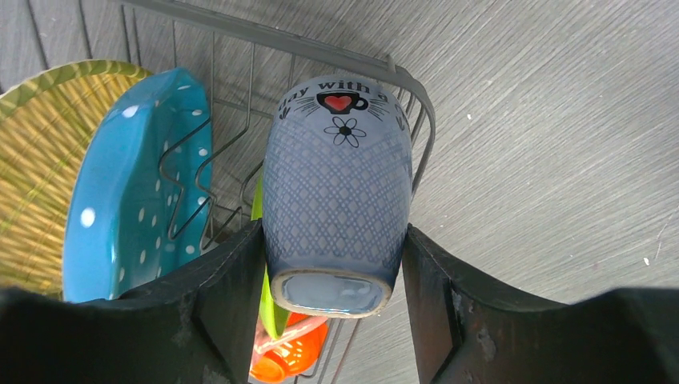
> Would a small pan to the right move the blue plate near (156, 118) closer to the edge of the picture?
yes
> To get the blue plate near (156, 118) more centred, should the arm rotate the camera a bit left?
yes
